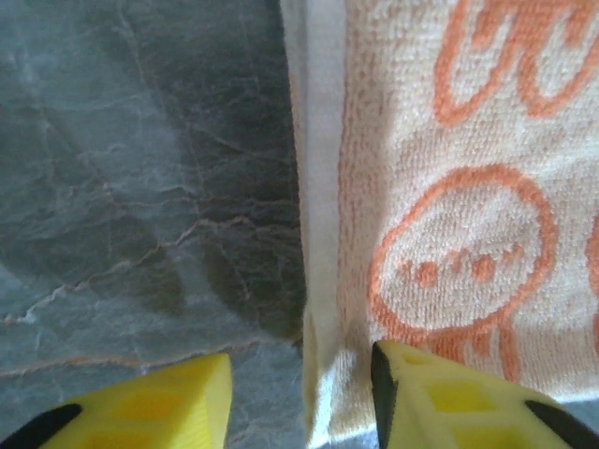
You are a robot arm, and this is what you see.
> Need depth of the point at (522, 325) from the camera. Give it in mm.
Approx. 103 millimeters
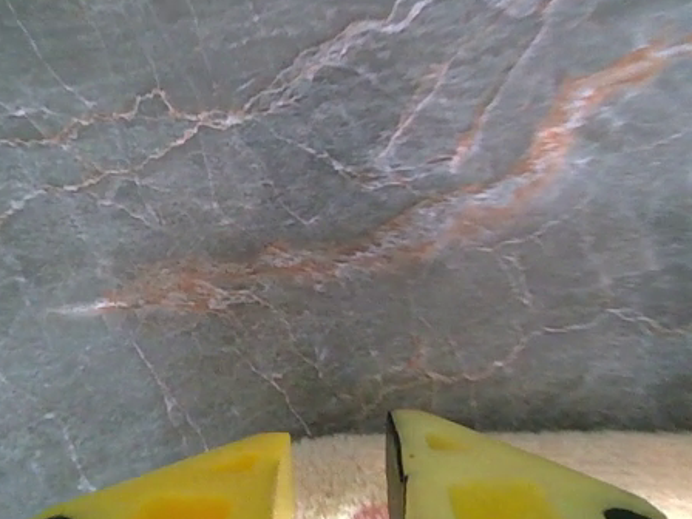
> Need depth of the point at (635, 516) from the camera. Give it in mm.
Approx. 64 millimeters
